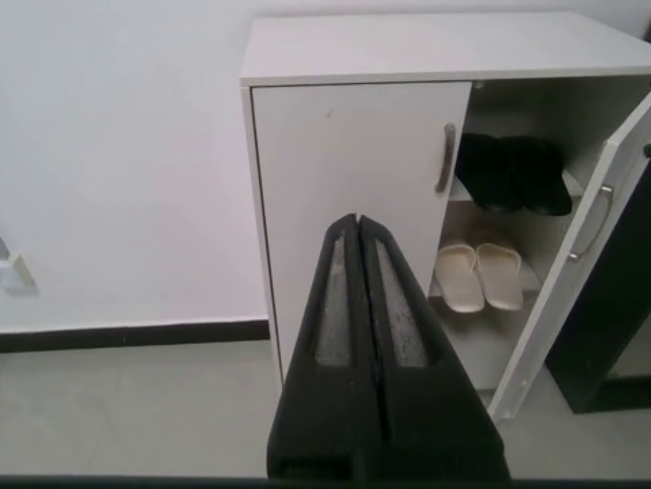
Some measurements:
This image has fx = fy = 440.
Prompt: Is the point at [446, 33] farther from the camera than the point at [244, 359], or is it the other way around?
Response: The point at [244, 359].

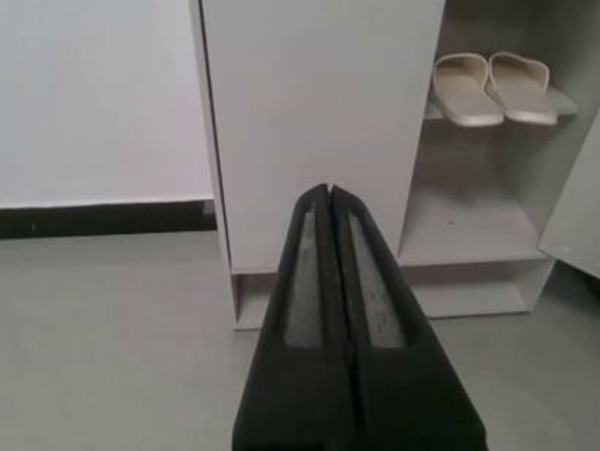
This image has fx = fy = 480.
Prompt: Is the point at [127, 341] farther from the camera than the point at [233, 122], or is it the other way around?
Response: The point at [127, 341].

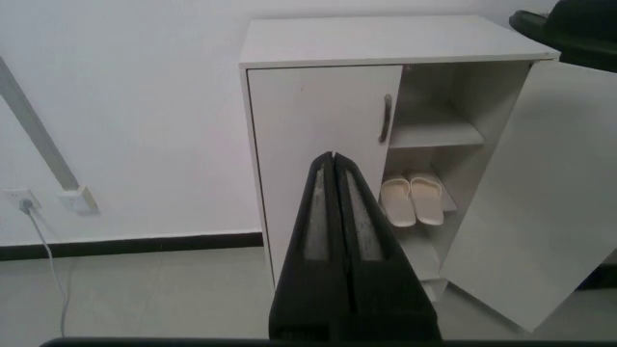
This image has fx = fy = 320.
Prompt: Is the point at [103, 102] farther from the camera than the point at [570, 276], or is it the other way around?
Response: The point at [103, 102].

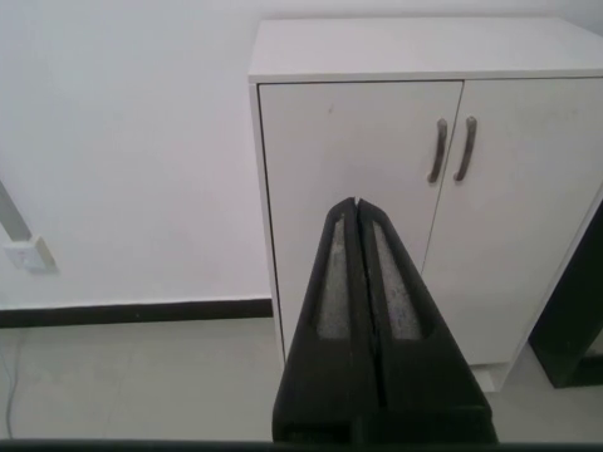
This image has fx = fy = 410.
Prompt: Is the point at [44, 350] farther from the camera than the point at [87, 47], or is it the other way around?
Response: The point at [44, 350].

